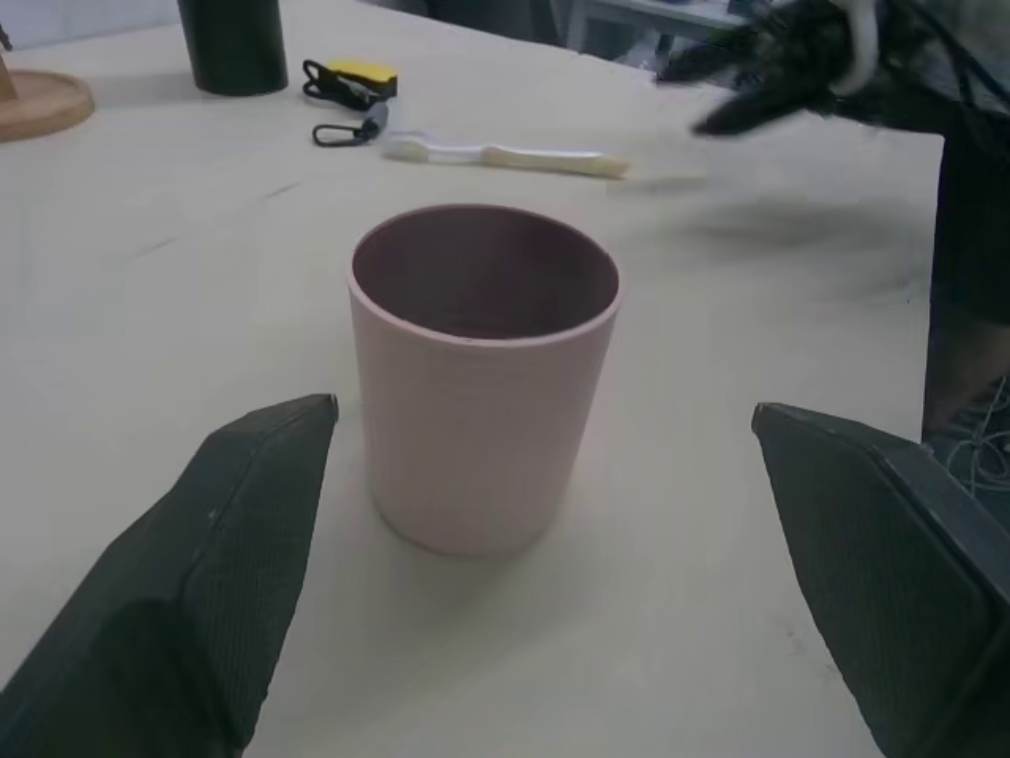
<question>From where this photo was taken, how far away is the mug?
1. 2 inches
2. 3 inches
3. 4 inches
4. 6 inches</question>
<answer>4</answer>
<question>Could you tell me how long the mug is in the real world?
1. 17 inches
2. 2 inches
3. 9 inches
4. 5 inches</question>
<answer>4</answer>
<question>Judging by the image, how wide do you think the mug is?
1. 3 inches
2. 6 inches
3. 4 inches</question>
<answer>1</answer>
